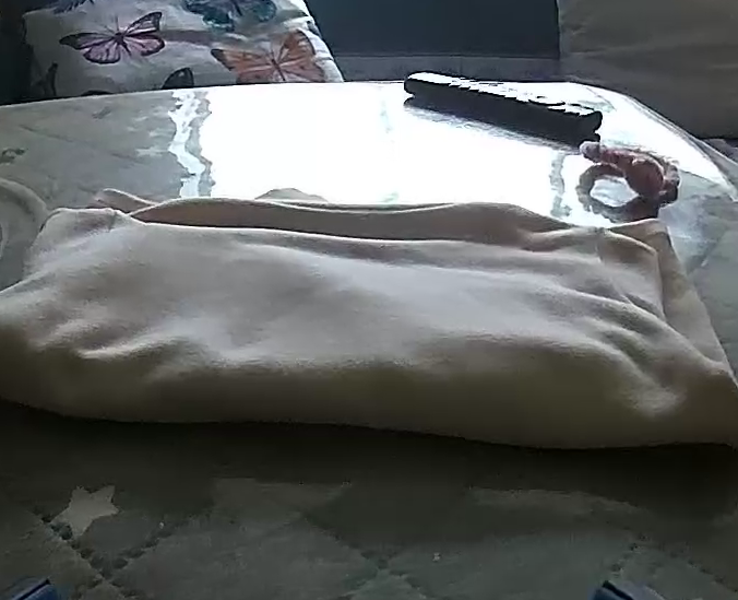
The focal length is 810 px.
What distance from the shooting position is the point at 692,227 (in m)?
0.447

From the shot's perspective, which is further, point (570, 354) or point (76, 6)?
point (76, 6)

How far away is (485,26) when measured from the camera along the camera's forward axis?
2.010 m

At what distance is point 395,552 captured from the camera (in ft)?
0.722

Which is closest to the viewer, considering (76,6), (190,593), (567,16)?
(190,593)

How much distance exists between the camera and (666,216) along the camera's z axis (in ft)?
1.505

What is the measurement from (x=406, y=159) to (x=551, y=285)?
0.237m

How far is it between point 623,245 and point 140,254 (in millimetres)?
209

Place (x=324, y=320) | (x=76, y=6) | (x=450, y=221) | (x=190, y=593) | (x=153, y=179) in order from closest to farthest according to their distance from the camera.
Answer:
(x=190, y=593)
(x=324, y=320)
(x=450, y=221)
(x=153, y=179)
(x=76, y=6)

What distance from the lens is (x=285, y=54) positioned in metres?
1.722

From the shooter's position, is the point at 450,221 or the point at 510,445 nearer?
the point at 510,445

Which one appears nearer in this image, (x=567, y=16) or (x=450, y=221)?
(x=450, y=221)

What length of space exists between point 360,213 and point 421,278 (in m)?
0.066

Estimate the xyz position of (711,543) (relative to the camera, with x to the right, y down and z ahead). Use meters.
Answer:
(0.105, 0.071, 0.224)

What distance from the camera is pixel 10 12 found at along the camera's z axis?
1.826 meters

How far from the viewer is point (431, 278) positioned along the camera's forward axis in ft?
1.048

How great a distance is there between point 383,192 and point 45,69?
1453 mm

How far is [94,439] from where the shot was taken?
10.23 inches

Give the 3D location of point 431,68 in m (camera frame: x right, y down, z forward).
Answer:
(0.163, -0.595, 2.026)

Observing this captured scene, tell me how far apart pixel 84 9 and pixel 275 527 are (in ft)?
5.685

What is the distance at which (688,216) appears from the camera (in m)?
0.464

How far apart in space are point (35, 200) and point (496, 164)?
294 millimetres

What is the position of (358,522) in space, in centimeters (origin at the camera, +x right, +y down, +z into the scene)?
(-0.3, 6.4, 23.0)
